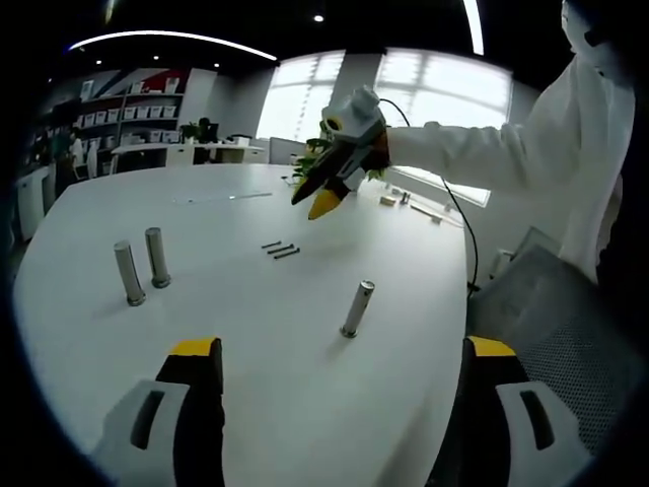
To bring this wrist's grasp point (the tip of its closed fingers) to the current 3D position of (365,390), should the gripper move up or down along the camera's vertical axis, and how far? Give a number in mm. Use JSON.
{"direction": "down", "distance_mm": 62}

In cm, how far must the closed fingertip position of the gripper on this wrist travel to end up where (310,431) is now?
7.4

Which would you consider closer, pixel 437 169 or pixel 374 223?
pixel 437 169

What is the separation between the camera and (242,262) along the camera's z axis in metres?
0.27

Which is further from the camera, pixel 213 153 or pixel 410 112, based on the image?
pixel 213 153

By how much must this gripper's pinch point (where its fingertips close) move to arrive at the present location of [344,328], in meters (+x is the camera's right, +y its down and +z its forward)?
(0.002, 0.023, 0.094)

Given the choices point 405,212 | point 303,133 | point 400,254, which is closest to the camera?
point 400,254

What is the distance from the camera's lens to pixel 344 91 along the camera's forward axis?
2.49 metres

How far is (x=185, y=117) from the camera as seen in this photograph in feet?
10.79

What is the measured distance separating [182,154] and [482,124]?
3.65 meters

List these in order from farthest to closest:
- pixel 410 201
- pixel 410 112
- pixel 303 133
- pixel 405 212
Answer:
pixel 303 133, pixel 410 112, pixel 410 201, pixel 405 212

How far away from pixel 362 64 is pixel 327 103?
0.86 meters

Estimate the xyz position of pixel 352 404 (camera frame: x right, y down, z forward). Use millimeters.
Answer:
(11, 124, 137)

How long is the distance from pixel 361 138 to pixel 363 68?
312.4cm

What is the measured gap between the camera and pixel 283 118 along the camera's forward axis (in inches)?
130.19

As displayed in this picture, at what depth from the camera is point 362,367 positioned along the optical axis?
0.17 meters

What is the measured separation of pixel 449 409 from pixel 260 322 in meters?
0.20

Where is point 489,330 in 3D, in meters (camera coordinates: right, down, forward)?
(0.217, 0.118, 0.238)

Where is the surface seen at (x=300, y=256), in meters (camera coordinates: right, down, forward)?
(-0.059, 0.012, 0.330)

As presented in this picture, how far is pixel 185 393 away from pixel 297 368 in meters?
0.10

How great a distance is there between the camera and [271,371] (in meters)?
0.15

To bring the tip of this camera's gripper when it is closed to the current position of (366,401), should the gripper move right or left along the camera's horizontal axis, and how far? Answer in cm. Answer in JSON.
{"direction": "right", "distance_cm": 1.9}

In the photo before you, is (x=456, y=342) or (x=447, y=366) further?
(x=456, y=342)

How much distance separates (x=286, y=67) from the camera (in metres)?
3.04

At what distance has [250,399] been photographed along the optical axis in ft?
0.39

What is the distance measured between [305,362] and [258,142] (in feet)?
14.70

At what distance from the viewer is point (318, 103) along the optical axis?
112.64 inches
